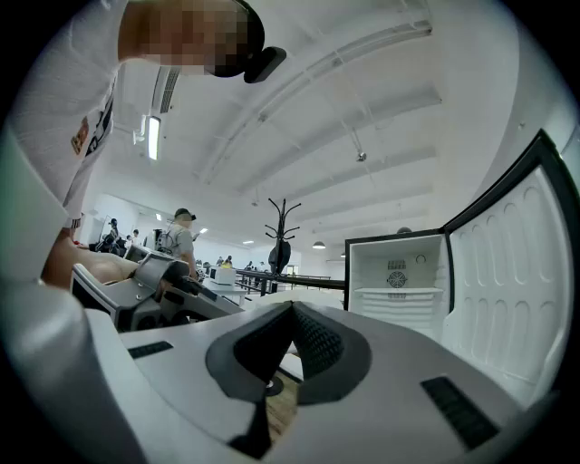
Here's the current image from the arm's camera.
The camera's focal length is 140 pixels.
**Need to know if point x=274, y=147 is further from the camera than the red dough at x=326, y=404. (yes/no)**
not found

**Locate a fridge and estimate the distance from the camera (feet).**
x=399, y=281, 2 feet

